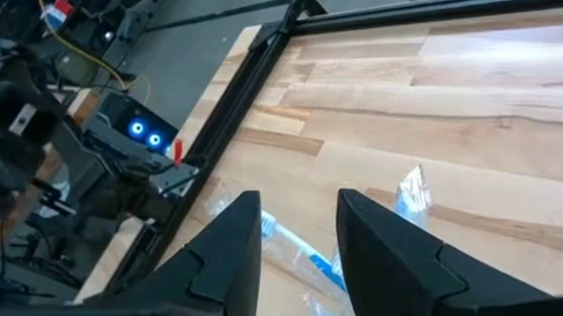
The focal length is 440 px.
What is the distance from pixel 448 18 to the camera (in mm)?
530

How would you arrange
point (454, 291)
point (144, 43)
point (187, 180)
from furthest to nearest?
point (144, 43) → point (187, 180) → point (454, 291)

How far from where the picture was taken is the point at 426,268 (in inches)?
2.70

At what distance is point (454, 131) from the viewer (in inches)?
17.51

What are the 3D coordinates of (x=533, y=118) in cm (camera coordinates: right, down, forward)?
(22.4, -3.6, 39.7)

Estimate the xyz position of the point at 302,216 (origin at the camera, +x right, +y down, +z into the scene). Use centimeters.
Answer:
(2.4, 6.8, 52.2)

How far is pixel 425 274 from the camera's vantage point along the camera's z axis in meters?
0.066

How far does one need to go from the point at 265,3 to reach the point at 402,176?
2.909 m

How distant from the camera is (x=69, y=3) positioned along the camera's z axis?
143.49 inches

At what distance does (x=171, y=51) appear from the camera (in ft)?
12.700

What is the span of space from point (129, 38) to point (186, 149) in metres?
4.254

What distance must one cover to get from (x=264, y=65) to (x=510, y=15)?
38.6 centimetres

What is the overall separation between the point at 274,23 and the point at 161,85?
2.967m

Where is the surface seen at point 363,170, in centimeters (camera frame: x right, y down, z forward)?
(9.1, 1.4, 49.8)

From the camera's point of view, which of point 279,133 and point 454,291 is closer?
point 454,291

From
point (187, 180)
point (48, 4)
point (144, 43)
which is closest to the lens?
point (187, 180)

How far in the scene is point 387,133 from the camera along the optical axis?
0.502 meters

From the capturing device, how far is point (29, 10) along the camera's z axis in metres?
3.829

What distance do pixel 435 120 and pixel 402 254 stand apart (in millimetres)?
424

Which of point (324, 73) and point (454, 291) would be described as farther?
point (324, 73)

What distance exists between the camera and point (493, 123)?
42.1cm

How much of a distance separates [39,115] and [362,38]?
16.96 inches
